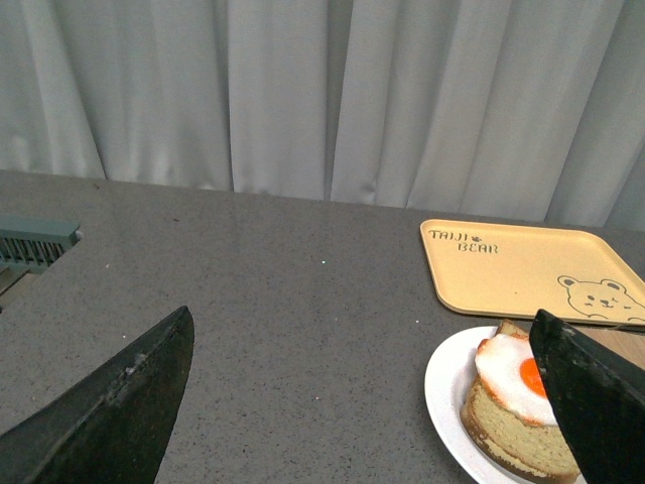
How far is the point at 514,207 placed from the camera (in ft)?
2.36

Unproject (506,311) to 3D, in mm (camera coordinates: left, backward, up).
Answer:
(-233, -506, -80)

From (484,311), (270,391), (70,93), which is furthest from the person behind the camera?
(70,93)

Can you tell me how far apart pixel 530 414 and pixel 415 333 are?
164mm

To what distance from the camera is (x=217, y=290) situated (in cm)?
52.2

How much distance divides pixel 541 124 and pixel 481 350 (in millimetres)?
437

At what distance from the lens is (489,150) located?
669 millimetres

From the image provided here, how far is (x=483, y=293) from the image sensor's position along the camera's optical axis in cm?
54.3

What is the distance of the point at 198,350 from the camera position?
43.5 cm

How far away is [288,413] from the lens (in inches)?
14.83

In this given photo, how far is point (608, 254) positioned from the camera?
644mm

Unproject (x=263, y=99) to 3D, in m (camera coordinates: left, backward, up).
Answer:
(0.096, -0.658, 0.243)

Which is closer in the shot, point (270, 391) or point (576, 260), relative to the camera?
point (270, 391)

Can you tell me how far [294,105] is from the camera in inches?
25.92

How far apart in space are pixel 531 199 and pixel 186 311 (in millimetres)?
739

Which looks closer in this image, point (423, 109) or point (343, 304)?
point (343, 304)

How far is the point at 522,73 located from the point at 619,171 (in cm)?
24.7
